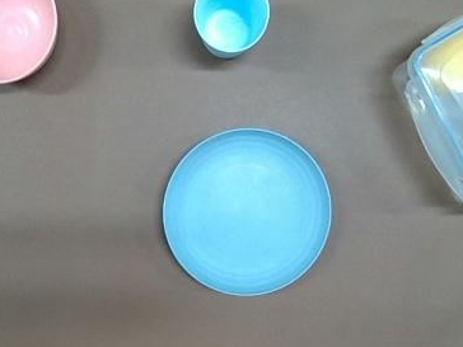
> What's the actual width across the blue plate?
Somewhere near 20.3 centimetres.
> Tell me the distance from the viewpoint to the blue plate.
Maybe 60.2 centimetres.
